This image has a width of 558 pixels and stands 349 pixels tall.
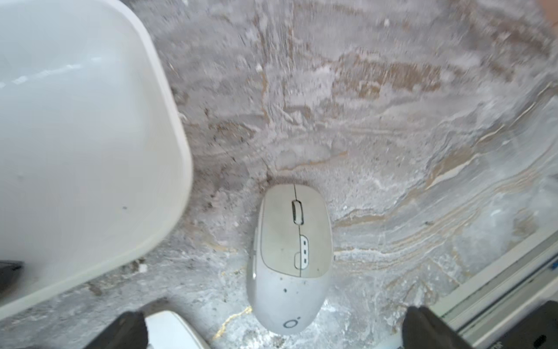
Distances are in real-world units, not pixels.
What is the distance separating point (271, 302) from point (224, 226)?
0.218 feet

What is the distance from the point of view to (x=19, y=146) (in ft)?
0.702

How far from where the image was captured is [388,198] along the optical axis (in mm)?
276

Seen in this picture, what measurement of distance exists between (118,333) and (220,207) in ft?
0.535

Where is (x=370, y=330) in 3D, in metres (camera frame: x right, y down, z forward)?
(0.079, 0.125, 0.262)

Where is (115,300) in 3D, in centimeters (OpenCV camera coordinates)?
(-12.2, 8.7, 22.3)

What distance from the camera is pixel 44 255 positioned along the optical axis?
213 millimetres

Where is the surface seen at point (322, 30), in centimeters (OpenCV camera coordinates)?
(4.1, -13.0, 27.4)

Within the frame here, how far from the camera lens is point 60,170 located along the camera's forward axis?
0.718ft

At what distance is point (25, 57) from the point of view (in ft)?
0.667

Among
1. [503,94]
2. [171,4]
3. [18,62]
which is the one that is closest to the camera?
[18,62]

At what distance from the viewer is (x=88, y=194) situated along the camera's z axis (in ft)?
0.728

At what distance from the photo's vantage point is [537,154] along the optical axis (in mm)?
315

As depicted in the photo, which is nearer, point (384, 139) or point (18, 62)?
point (18, 62)

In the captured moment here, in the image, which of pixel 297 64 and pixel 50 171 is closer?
pixel 50 171

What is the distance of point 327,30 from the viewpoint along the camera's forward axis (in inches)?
10.84

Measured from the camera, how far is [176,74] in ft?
0.792

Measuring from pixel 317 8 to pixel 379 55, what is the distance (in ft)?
0.245

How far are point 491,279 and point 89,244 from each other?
14.01 inches

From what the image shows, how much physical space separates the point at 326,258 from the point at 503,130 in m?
0.241

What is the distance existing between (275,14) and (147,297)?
0.250 metres

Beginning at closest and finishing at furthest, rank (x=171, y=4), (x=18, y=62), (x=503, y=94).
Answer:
1. (x=18, y=62)
2. (x=171, y=4)
3. (x=503, y=94)

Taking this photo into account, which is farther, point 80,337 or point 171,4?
point 171,4
